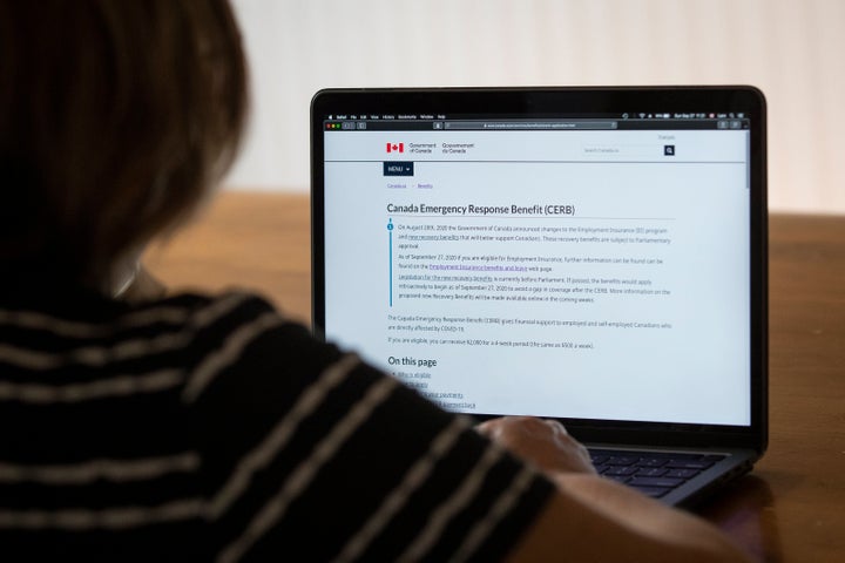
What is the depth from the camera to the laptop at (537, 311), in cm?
142.9
